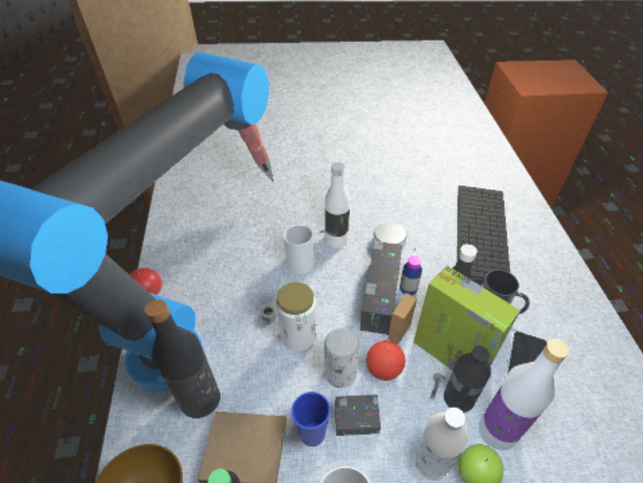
How far is it from the jar located at column 296, row 315 over to the point at column 505, row 444 in inches?

17.7 inches

Now find how far the box located at column 357, row 415 is from the mug located at column 299, row 253. Use inches.

15.3 inches

Estimate the camera's range to the box located at column 357, row 415. Use inches.

32.6 inches

Figure out whether the mug located at column 299, row 253 or the jar located at column 296, row 315 is nearer the camera.

the jar

Camera distance of the point at column 256, row 482 in inches?

29.9 inches

What's the depth to the bottle located at column 468, row 380 in inches?

30.3 inches

For this image, determine the depth of the point at column 505, row 444. Use inches.

30.7 inches

depth from camera for the point at column 595, row 271
Use inches.

87.9 inches

